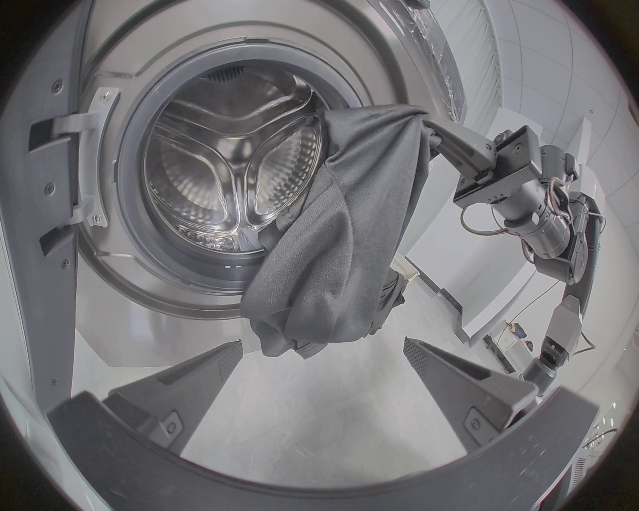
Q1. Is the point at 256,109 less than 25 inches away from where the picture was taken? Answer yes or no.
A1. yes

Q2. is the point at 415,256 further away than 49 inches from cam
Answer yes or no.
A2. yes

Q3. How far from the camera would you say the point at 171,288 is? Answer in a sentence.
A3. Judging by eye, the point at 171,288 is 7.6 inches from the camera.

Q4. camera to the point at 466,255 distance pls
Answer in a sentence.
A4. The point at 466,255 lies at roughly 72.7 inches from the camera.

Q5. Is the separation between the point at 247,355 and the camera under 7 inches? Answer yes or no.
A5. no

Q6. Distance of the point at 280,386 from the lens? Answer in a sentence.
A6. The point at 280,386 lies at roughly 17.0 inches from the camera.

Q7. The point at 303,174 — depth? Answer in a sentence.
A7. The z-distance from the camera to the point at 303,174 is 20.5 inches.

